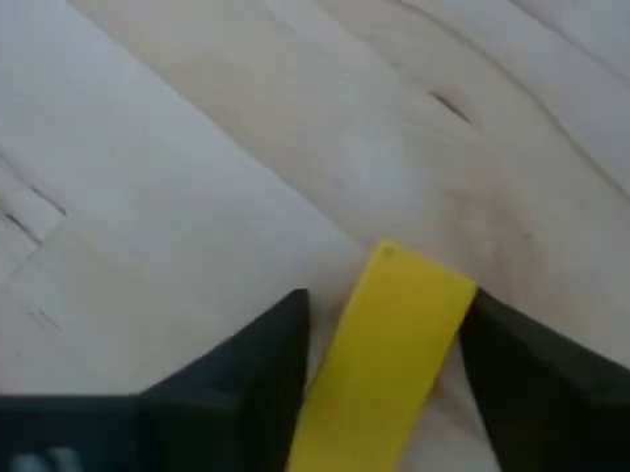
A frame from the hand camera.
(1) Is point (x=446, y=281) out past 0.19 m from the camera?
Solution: no
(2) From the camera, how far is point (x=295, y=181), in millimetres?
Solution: I'd estimate 92 mm.
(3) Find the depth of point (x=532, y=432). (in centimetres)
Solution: Estimated at 6.8 cm.
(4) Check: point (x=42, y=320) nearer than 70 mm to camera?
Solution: no
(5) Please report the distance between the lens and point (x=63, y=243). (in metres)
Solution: Depth: 0.095 m.
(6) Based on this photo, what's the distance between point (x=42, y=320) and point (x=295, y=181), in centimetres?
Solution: About 6.3 cm.
